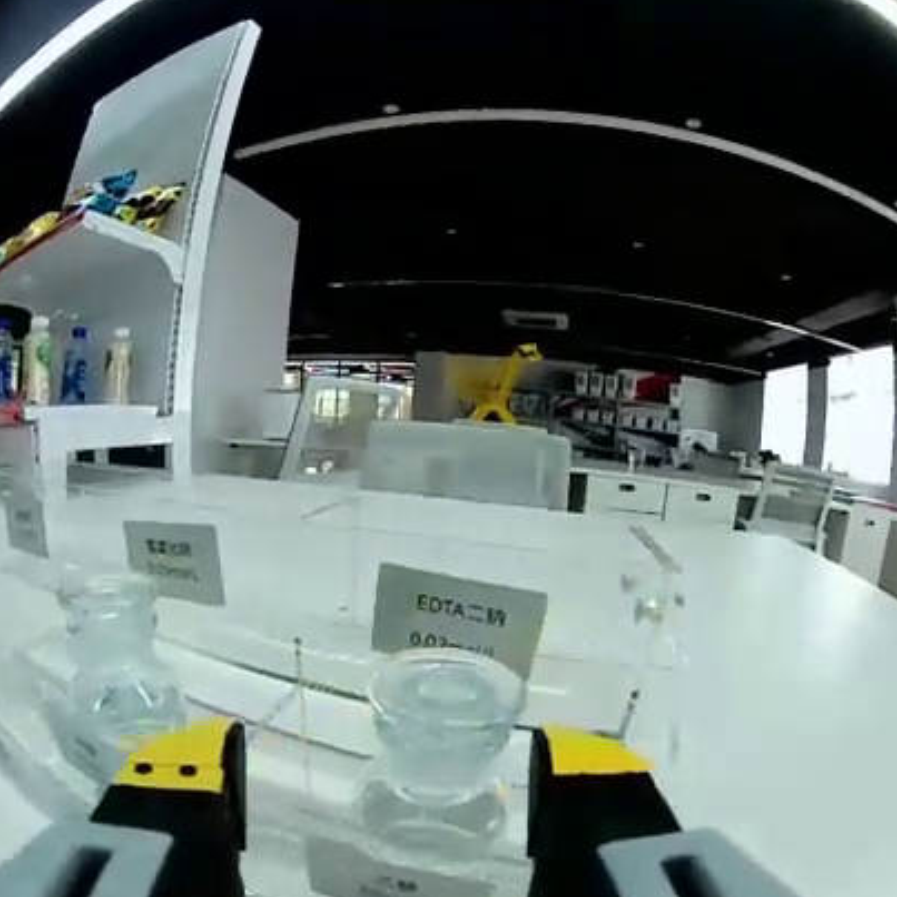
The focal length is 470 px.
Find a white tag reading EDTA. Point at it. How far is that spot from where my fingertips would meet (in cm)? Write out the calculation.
Where the fingertips would meet: at (427, 697), depth ≈ 12.8 cm
White tag reading EDTA: at (459, 615), depth ≈ 13.1 cm
Ahead = object depth − fingertip depth = 13.1 − 12.8 = 0.3 cm
Right of the fingertips ≈ 0.9 cm
Down from the fingertips ≈ -2.4 cm
Straight-line distance = √(ahead² + right² + down²) = √(0.3² + 0.9² + (-2.4)²) = 2.6 cm
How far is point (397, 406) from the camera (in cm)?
163.0
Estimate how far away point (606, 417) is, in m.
5.036
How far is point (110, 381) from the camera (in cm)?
87.6
